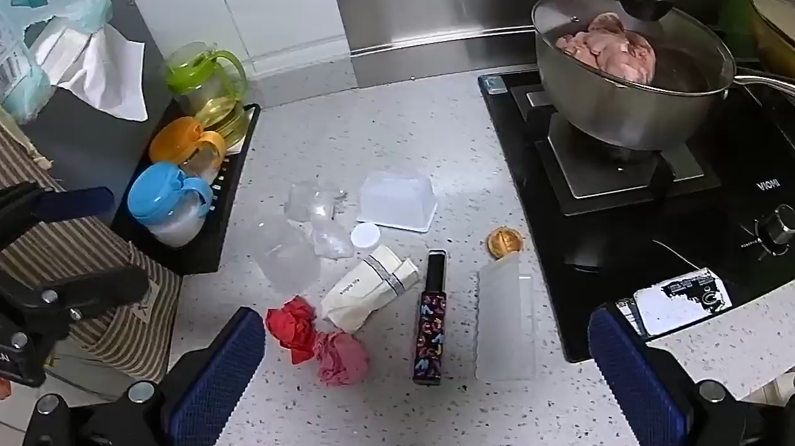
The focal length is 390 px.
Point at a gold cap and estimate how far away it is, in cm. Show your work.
Position in the image: (505, 242)
Edges: (485, 248), (521, 235)
Span in the image = sqrt((521 - 485)^2 + (248 - 235)^2) = 38 px
Physical span ≈ 3.9 cm
Depth = focal length * physical span / span in the image = 390 * 3.9 / 38 = 40.0 cm
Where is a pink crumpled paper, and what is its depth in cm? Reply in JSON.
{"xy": [340, 358], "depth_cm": 29.7}
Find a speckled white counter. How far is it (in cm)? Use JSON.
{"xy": [374, 443], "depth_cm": 28.2}
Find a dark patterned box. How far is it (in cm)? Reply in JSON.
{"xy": [432, 336], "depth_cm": 31.7}
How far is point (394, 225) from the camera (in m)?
0.41
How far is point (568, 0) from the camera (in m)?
0.40
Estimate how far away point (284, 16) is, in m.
0.49
